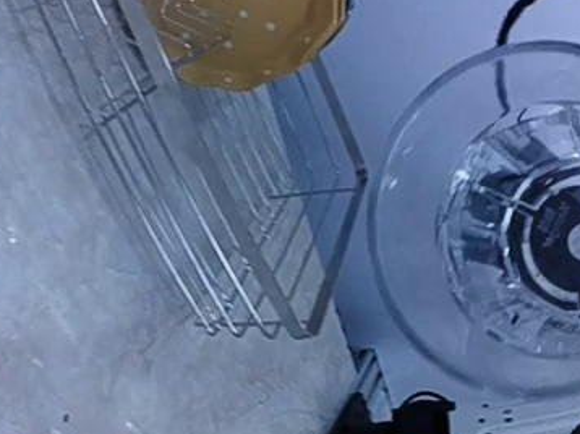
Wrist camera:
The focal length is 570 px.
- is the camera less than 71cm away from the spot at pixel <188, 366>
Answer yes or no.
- yes
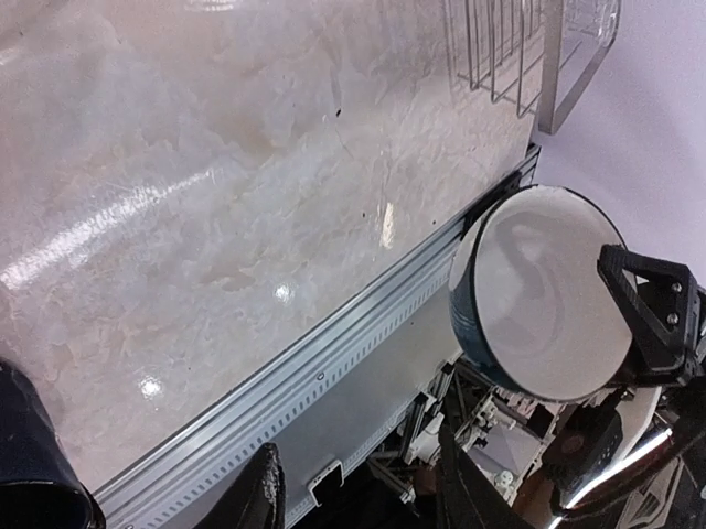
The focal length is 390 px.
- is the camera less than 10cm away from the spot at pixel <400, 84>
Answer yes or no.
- no
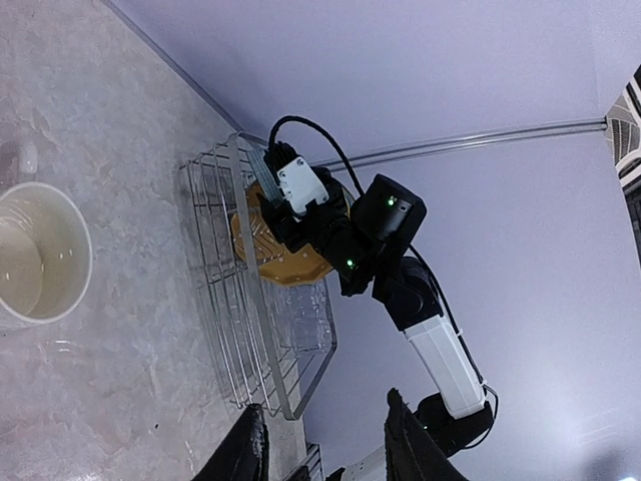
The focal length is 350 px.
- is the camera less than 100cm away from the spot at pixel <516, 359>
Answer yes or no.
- yes
